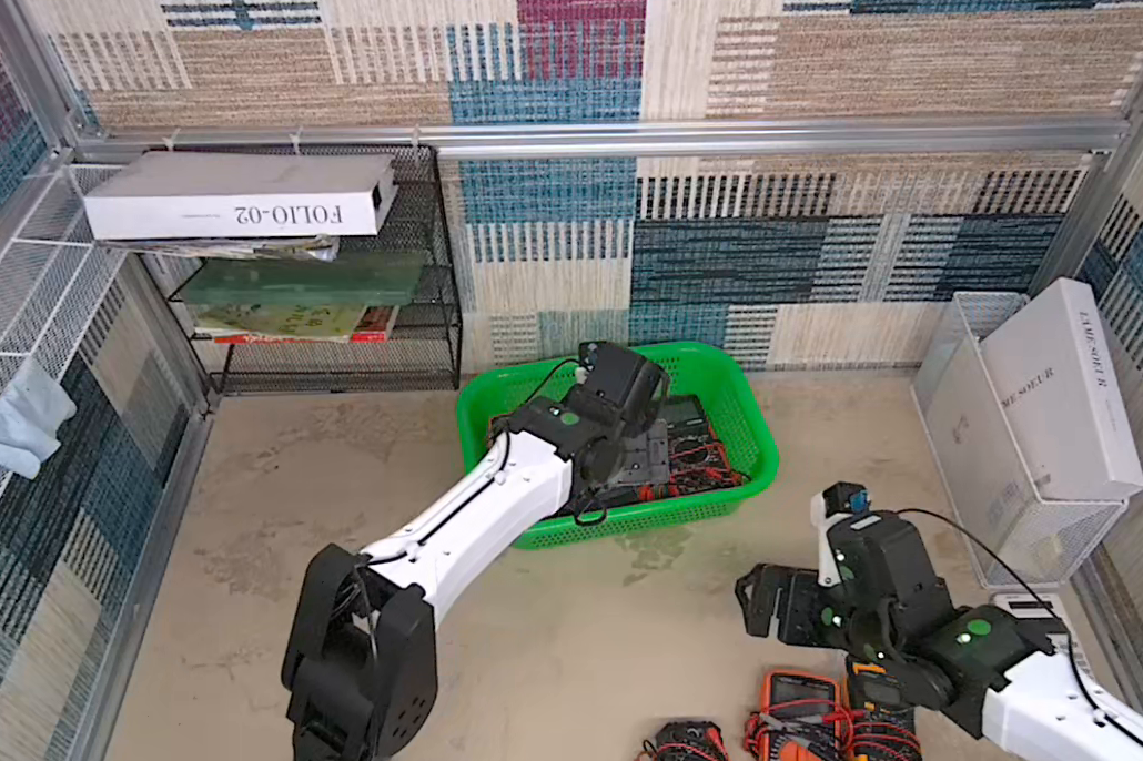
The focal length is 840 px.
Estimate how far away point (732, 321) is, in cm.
120.8
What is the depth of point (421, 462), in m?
1.154
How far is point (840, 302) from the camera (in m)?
1.185
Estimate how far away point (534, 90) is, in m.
0.932
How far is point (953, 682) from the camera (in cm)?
57.4
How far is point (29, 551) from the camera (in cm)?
88.7
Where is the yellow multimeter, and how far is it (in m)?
(886, 748), 0.842 m
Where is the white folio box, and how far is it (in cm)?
(142, 189), 84.9 cm
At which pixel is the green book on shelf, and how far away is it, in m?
(229, 285), 0.983 m
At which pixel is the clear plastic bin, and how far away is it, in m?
(1017, 536), 0.950 m
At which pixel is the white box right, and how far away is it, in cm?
(1054, 361), 96.2 cm
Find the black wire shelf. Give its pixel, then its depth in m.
(285, 270), 1.015 m
